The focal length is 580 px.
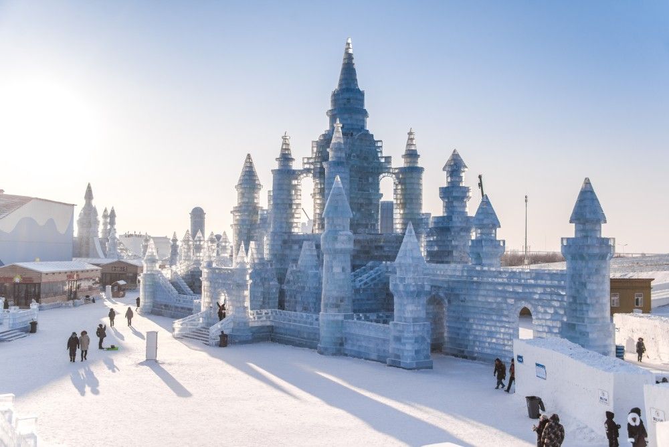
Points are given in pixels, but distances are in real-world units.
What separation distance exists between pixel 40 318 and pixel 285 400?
102 feet

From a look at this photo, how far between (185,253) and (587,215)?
4123 centimetres

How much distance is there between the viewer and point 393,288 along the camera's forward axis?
1058 inches

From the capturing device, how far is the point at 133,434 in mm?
15977

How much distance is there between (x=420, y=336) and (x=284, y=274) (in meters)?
17.3

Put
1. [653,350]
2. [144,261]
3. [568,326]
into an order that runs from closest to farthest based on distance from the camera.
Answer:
[568,326], [653,350], [144,261]

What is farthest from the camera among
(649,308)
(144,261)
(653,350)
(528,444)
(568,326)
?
(144,261)

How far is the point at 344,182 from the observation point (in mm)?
37125

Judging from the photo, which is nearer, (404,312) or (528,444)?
(528,444)

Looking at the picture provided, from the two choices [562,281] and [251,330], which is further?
[251,330]

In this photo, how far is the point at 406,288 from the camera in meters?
26.5

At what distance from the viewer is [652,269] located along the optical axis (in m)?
61.4

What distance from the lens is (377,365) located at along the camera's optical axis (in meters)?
26.8

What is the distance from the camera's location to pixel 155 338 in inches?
1040

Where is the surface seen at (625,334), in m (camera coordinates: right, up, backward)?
(15.89, -6.09, -31.55)

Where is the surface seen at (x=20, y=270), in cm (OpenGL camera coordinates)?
(-2639, -396, -4850)

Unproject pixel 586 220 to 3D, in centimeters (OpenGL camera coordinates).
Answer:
(1035, 12, -2372)

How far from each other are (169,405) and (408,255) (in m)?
12.9

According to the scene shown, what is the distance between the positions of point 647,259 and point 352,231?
4379 cm

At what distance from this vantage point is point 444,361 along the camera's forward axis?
92.0 feet

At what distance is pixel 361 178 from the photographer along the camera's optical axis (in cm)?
4172

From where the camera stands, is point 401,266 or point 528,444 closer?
point 528,444

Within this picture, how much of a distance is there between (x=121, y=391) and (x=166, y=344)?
11.2 m
